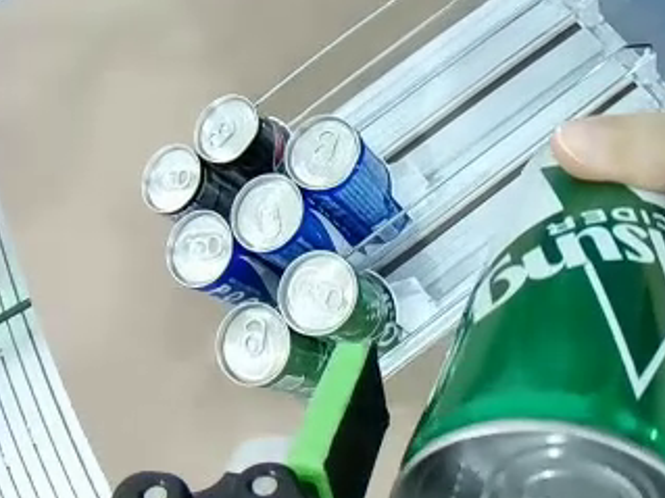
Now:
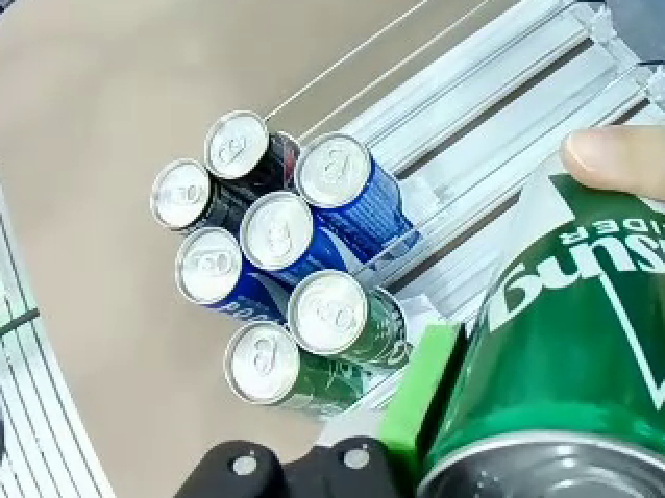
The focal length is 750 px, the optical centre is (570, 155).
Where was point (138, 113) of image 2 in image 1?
[129, 102]
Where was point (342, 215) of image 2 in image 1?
[332, 198]
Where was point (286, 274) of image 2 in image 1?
[277, 256]
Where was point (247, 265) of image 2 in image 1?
[237, 248]
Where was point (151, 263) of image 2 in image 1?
[142, 247]
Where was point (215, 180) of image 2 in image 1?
[206, 164]
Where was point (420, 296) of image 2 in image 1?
[409, 279]
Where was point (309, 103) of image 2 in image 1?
[299, 88]
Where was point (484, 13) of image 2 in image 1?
out of view
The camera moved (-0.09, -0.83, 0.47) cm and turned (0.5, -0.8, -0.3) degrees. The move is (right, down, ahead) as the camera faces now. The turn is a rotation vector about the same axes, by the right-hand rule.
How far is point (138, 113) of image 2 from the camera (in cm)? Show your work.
Match in image 1: (129, 102)
Lens distortion: too large to triangulate
Estimated depth ≈ 65.6 cm
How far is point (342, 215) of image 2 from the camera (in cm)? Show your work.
Match in image 1: (332, 198)
Lens distortion: too large to triangulate
Estimated depth ≈ 46.6 cm
